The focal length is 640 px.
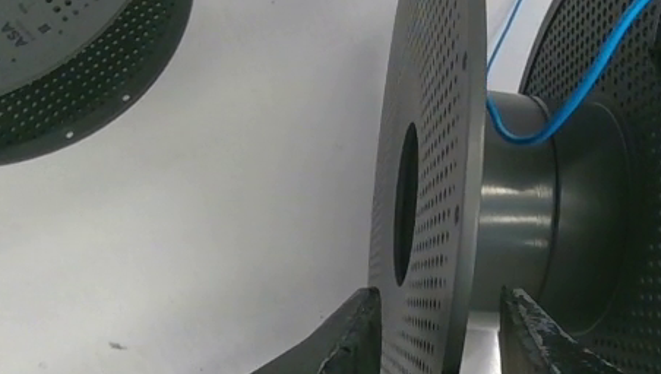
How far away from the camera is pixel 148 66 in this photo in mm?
323

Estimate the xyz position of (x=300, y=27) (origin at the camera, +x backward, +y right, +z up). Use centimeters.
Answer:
(-33.6, -1.3, 8.1)

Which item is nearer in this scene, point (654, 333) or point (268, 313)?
point (654, 333)

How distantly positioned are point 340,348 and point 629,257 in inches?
4.81

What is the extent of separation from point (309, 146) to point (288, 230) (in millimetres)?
43

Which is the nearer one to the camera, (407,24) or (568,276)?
(568,276)

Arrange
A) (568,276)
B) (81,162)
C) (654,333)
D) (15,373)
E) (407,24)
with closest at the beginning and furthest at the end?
(654,333) → (568,276) → (407,24) → (15,373) → (81,162)

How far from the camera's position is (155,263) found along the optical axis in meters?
0.304

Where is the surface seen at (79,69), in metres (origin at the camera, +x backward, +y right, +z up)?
(-0.311, -0.109, 0.052)

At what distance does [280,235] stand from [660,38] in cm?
21.7

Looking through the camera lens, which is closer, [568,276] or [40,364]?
[568,276]

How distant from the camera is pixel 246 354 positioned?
295 mm

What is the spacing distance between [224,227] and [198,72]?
3.06 inches

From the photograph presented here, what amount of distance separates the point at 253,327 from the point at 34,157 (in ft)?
0.408

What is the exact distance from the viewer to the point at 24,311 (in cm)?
29.8

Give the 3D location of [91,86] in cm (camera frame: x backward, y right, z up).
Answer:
(-31.3, -10.5, 4.4)

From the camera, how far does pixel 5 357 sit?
0.293 meters

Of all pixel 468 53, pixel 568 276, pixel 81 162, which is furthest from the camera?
pixel 81 162

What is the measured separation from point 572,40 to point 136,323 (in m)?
0.219

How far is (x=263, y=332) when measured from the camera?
29.8 centimetres

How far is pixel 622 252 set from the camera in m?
0.186

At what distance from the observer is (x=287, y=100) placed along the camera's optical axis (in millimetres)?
326

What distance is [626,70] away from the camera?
18.9 centimetres
